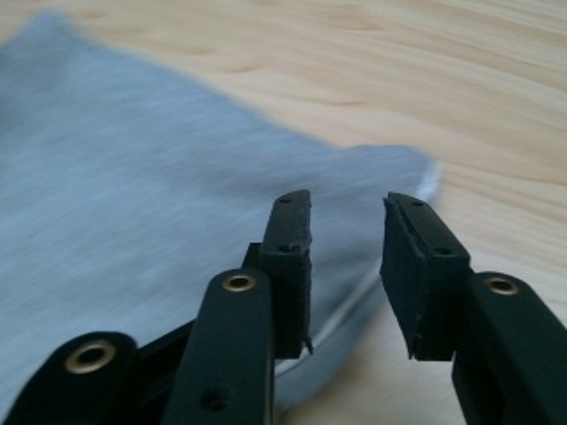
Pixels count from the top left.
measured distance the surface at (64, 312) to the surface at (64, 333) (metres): 0.014
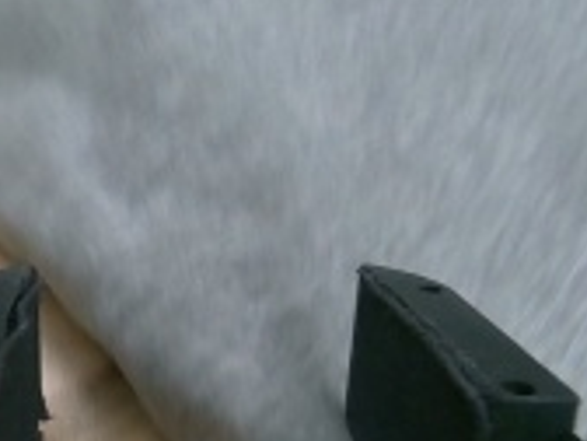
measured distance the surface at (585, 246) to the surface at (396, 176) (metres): 0.031
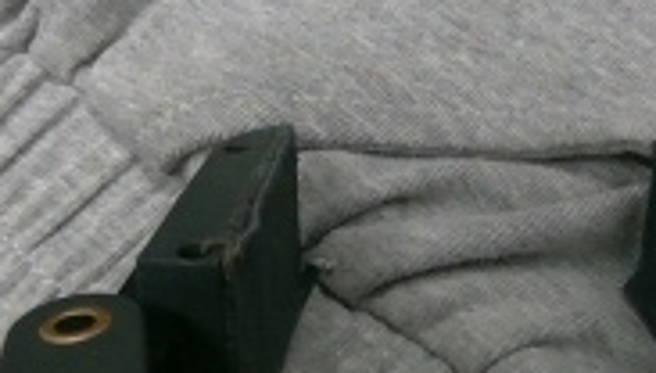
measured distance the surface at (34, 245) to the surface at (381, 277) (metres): 0.045
